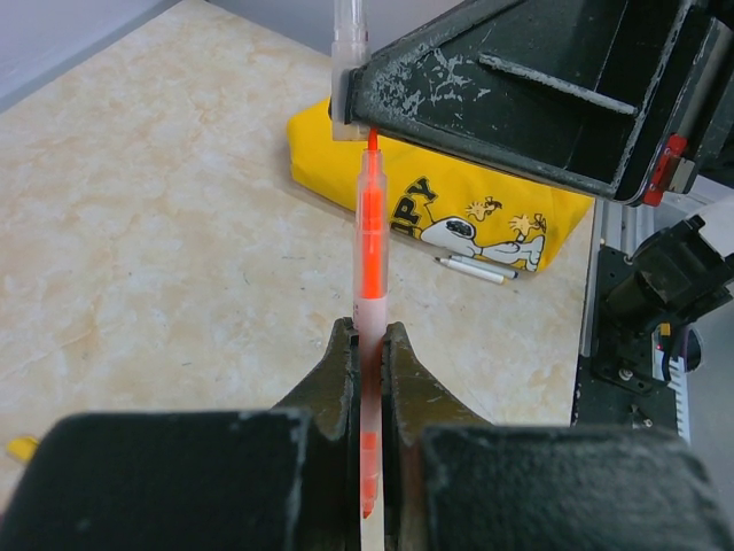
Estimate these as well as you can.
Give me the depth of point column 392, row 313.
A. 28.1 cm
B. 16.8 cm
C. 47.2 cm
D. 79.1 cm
C.
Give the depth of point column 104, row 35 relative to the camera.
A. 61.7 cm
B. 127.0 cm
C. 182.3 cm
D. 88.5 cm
A.
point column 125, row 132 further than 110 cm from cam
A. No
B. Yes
A.
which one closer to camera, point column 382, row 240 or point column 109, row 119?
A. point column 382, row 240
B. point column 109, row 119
A.
